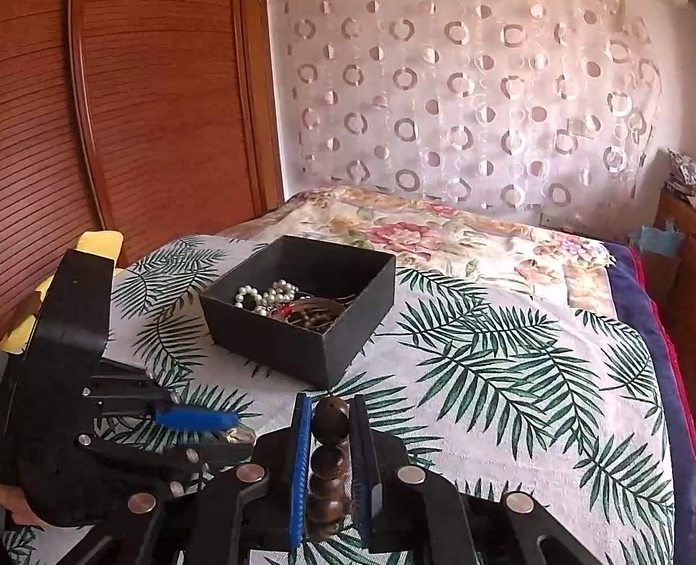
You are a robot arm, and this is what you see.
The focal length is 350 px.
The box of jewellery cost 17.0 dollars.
> Report the depth value at the cloth at (504, 368). Measure in centimetres.
26.5
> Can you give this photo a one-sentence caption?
Two grippers work over a leaf-patterned bed cover beside an open box of beaded jewellery.
> How much depth separates the black box at (309, 334) from the floral blanket at (418, 231)? Measure in centimetres.
101.6
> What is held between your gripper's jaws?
A string of brown beads
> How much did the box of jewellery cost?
The box of jewellery cost 17.0 dollars.
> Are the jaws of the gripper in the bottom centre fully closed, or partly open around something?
Partly open, around something
